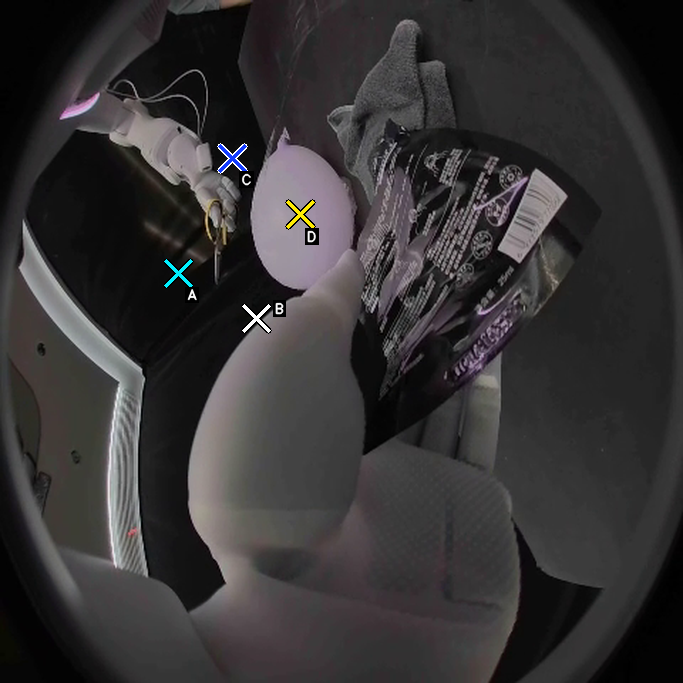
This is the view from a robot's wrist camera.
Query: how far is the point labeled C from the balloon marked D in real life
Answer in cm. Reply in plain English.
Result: I'd say 113.1 centimeters.
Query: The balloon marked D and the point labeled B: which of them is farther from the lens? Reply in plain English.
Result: The point labeled B is the more distant one.
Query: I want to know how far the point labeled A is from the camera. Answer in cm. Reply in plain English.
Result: I'd say 105.0 centimeters.
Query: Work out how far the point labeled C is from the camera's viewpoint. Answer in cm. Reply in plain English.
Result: It's 84.2 centimeters away.
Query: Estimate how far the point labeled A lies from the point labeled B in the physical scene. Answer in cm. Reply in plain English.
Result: Close to 72.3 centimeters.
